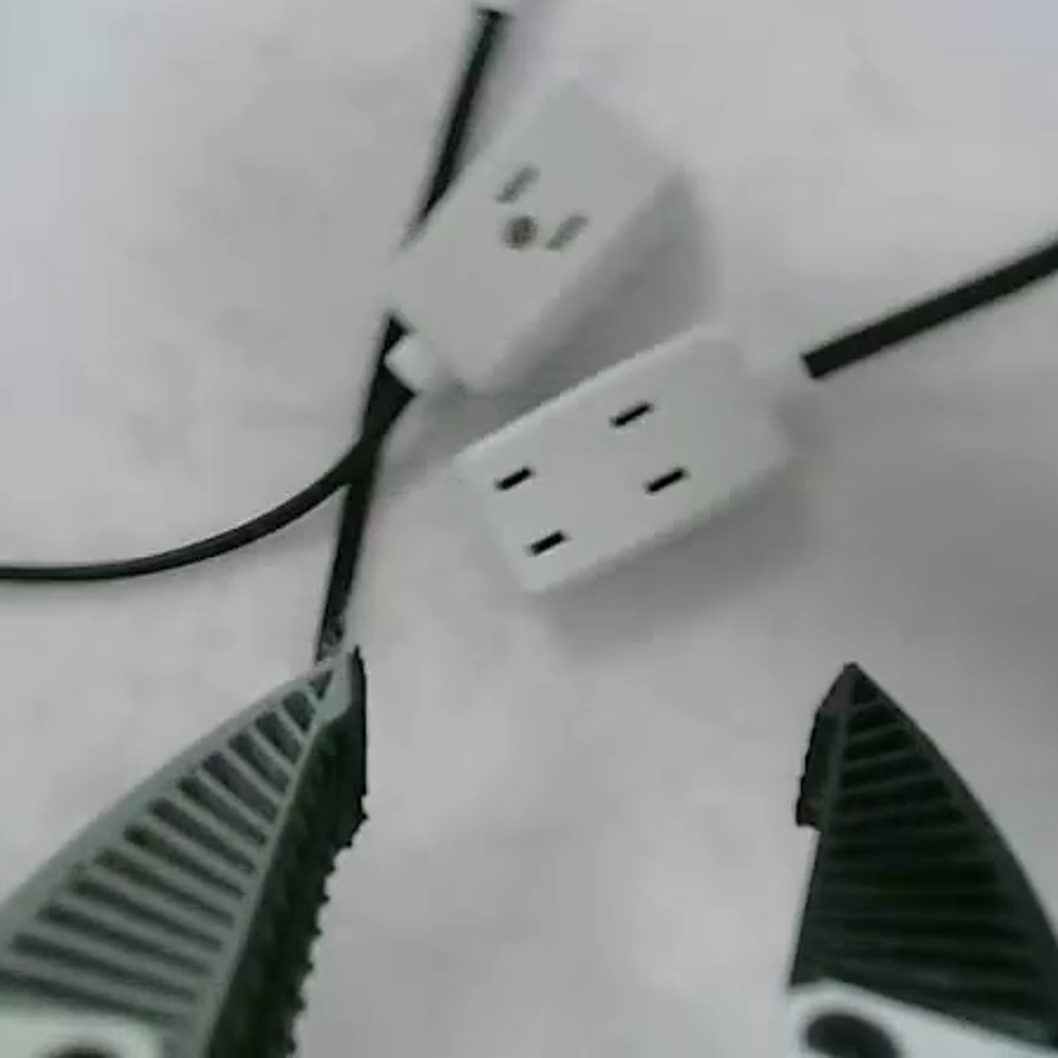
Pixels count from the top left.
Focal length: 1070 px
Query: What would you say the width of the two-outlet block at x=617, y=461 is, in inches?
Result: 1.1 in.
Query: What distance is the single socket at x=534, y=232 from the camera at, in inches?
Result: 6.7 in.
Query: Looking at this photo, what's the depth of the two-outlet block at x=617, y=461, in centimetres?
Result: 16.8 cm.
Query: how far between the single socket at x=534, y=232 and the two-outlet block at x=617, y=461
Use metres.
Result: 0.039 m.
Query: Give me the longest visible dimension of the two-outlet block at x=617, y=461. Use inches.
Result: 1.8 in.
